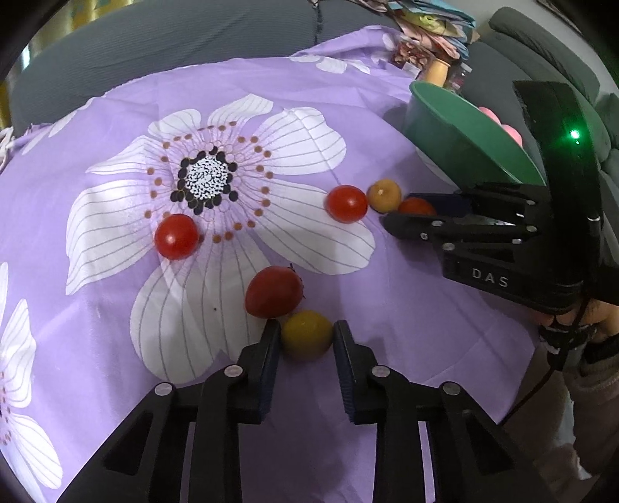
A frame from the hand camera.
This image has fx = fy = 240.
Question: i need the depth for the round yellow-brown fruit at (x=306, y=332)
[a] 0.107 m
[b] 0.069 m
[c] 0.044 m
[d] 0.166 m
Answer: a

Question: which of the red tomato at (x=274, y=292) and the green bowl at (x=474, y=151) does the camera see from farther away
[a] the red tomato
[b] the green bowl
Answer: b

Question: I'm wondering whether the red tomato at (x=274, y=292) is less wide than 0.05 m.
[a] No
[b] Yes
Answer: b

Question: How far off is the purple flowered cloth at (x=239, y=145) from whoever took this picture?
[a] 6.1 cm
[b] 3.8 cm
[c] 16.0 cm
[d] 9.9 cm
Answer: c

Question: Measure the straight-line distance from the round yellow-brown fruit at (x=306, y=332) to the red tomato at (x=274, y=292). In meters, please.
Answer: 0.024 m

